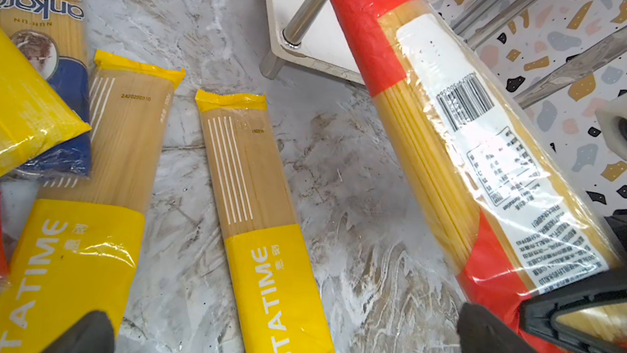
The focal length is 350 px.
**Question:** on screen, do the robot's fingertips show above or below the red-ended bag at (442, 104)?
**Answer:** below

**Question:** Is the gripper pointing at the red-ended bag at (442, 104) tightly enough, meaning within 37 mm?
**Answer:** no

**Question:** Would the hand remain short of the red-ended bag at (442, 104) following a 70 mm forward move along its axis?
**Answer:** yes

